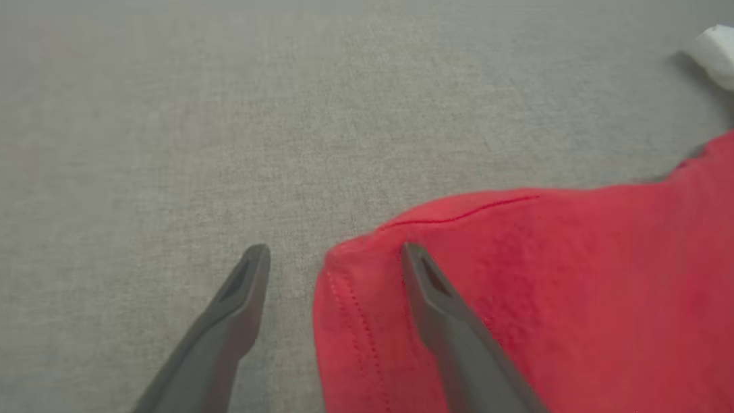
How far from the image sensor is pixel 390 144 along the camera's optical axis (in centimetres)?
15.2

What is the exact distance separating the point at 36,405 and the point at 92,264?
4.5cm

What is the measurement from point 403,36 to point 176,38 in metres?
0.133

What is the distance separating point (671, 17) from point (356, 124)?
30.0cm

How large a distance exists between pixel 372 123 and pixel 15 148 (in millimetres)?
160

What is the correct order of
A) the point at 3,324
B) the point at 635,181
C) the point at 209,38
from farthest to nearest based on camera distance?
the point at 209,38 → the point at 635,181 → the point at 3,324

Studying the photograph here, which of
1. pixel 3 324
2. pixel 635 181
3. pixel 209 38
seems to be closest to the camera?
pixel 3 324

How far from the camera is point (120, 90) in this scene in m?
0.157

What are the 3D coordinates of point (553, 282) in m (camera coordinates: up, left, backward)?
(-0.027, -0.065, -0.119)

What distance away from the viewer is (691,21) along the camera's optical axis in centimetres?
28.1

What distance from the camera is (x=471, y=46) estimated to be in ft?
0.679

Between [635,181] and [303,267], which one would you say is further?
[635,181]

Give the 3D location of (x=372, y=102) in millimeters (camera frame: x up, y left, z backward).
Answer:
(51, -2, -167)

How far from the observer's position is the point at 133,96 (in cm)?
15.5

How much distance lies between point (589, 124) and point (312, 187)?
144 millimetres

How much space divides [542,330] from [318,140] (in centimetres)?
11.3

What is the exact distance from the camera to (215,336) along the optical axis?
2.60 inches

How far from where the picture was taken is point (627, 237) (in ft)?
0.434

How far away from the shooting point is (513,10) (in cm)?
24.6

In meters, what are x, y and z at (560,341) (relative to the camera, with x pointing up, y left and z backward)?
(-0.044, -0.063, -0.109)

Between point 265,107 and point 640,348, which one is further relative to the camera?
point 265,107

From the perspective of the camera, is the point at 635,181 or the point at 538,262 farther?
the point at 635,181

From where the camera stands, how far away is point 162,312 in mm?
101
